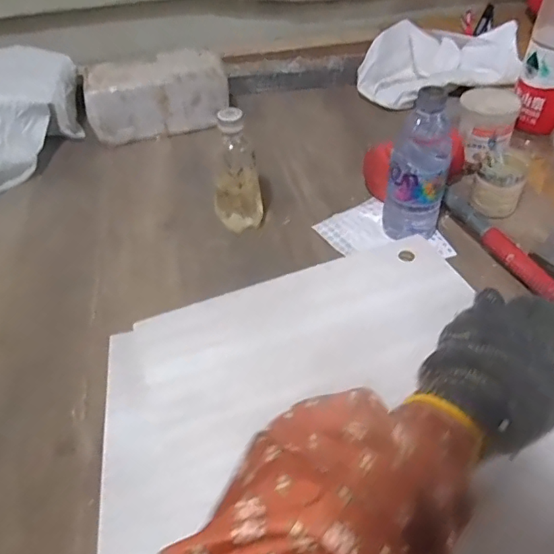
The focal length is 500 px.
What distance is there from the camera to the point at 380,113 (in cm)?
90.1

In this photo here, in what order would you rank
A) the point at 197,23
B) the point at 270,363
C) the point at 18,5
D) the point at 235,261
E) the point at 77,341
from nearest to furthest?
the point at 270,363
the point at 77,341
the point at 235,261
the point at 18,5
the point at 197,23

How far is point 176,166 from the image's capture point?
80.9 cm

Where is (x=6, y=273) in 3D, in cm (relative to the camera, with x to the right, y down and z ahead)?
(-34.4, -0.5, 63.2)

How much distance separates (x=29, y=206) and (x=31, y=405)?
346mm

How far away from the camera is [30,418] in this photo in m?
0.49

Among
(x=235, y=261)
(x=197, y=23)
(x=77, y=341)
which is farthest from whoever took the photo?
(x=197, y=23)

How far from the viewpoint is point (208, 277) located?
0.61m

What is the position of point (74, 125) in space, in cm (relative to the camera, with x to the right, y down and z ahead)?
(-34.3, -25.7, 84.3)

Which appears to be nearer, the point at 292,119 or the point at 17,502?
the point at 17,502

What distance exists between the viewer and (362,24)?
1.13 meters

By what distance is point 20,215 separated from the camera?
0.71 meters

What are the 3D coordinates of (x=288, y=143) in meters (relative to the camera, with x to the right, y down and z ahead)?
(0.019, -0.223, 0.830)

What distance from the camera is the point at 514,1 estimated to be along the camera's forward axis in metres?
1.15

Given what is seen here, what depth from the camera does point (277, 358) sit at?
0.39 meters

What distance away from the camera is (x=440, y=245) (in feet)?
2.14

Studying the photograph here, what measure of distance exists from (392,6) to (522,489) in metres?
1.08

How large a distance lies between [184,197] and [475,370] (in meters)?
0.53

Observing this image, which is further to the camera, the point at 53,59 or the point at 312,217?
the point at 53,59

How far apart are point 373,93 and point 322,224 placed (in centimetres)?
38.0

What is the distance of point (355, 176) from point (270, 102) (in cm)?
25.1

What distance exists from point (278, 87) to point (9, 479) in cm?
76.8

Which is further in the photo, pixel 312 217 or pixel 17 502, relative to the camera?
pixel 312 217
